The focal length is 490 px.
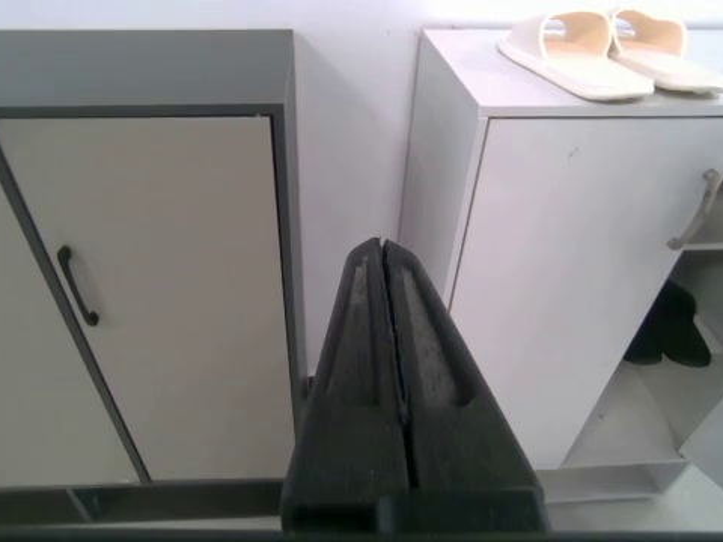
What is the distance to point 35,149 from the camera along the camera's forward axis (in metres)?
0.44

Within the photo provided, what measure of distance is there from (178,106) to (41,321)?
32.7 cm

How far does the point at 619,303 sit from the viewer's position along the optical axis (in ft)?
2.07

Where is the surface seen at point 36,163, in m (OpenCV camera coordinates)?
(-0.306, -0.101, 0.450)

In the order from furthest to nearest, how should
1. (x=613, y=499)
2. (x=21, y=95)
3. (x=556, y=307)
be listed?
(x=613, y=499) > (x=556, y=307) > (x=21, y=95)

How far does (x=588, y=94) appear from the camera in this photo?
484 millimetres

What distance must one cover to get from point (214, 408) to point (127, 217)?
0.33 meters

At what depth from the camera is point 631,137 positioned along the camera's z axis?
0.49 metres

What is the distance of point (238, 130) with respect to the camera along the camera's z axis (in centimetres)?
45.3

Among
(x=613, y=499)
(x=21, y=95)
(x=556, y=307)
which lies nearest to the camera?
(x=21, y=95)

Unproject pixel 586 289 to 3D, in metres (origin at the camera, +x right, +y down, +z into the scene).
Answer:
(0.276, 0.023, 0.614)

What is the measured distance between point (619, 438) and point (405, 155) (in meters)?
0.65

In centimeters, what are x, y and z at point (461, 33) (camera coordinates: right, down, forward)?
(13.3, -31.6, 66.4)

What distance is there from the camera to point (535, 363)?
2.269ft

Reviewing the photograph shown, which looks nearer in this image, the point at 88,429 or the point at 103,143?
the point at 103,143

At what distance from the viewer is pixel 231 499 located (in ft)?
3.01

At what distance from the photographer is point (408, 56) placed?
695 millimetres

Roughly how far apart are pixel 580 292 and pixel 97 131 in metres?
0.56

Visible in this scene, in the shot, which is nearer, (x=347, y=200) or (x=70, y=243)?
(x=70, y=243)

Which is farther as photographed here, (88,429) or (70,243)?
(88,429)

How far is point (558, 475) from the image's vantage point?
0.97 metres

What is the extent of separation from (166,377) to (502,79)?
1.802ft

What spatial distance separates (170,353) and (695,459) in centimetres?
89.1
